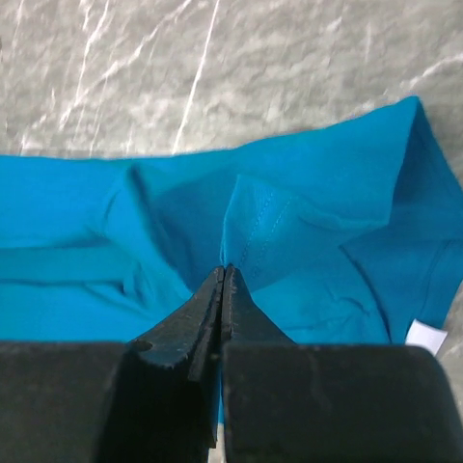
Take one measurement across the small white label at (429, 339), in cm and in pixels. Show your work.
Real size: about 2.4 cm
Edge pixels: (408, 331), (441, 344)
Size in pixels = sqrt((441 - 408)^2 + (344 - 331)^2) = 35 px
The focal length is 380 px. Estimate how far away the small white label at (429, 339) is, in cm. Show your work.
Distance = focal length * real size / size in pixels = 380 * 2.4 / 35 = 26.1 cm
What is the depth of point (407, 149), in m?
0.268
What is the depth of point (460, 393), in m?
0.276
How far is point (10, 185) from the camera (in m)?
0.346
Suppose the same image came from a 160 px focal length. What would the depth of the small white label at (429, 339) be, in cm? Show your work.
Distance = focal length * real size / size in pixels = 160 * 2.4 / 35 = 11.0 cm
